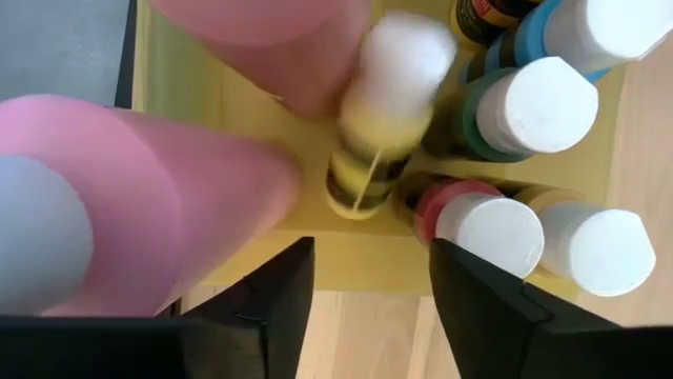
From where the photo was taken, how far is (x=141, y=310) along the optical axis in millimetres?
63

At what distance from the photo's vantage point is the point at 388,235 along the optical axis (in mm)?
202

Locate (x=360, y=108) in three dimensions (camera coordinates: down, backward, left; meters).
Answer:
(-0.032, -0.130, -0.008)

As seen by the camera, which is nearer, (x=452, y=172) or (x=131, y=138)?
(x=131, y=138)

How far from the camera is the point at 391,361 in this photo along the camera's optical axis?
211 mm

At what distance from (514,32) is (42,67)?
0.25 m

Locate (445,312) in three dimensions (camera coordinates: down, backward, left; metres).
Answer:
(0.033, -0.093, -0.029)

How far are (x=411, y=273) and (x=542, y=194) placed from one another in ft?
0.33

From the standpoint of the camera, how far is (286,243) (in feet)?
0.67

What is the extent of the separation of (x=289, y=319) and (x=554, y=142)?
86 mm

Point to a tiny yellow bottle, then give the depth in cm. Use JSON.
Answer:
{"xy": [379, 133], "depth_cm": 13.0}

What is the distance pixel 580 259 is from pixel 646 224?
0.487ft

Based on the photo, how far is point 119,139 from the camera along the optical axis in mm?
62

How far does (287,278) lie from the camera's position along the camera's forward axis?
0.07 m

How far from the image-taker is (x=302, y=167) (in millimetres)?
197

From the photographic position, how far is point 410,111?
127 mm

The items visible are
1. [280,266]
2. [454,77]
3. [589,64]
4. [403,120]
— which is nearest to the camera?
[280,266]

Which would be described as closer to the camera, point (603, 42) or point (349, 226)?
point (603, 42)

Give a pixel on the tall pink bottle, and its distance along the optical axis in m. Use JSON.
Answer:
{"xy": [138, 215], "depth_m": 0.061}
